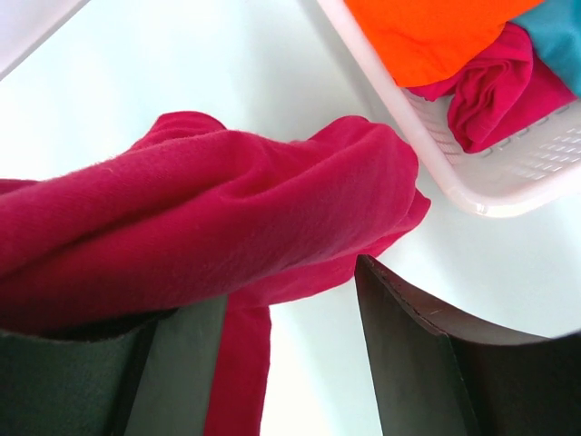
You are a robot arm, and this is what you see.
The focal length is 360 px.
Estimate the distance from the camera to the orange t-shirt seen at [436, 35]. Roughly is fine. ~23 cm
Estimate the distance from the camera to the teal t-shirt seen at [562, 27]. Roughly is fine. ~22 cm
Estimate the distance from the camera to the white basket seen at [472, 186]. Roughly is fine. ~24 cm
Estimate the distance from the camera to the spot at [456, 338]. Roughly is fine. ~6 cm
